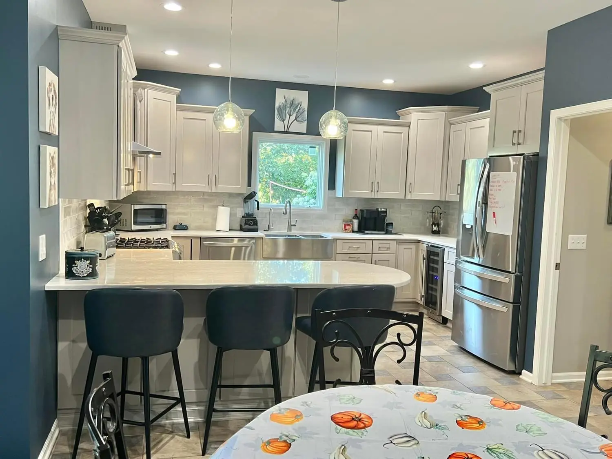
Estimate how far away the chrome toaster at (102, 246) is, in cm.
362.5
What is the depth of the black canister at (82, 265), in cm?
287.5
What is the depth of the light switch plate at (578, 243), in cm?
397.9
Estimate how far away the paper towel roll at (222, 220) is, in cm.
599.2
